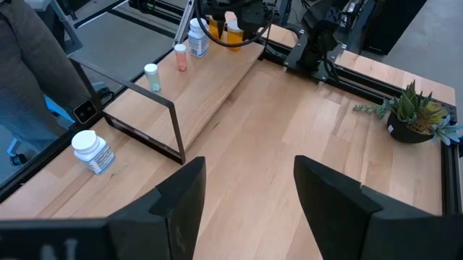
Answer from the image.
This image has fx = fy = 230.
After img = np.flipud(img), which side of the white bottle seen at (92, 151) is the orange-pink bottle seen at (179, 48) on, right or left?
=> right
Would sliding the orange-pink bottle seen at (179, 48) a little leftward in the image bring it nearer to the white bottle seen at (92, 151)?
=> yes
